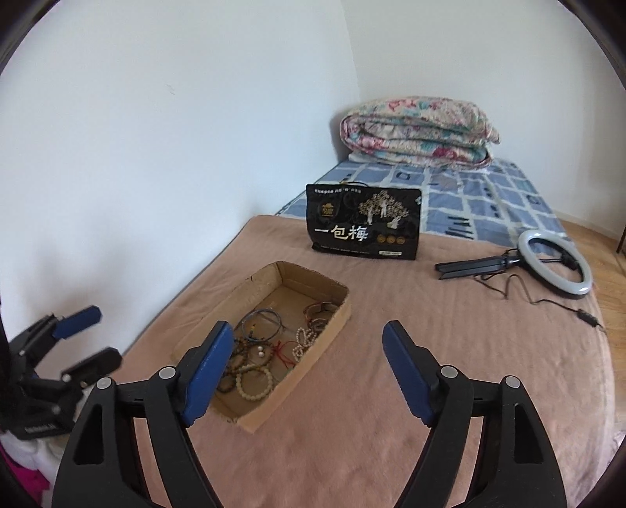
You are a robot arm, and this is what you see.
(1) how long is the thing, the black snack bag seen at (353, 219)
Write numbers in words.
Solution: Twenty-three centimetres
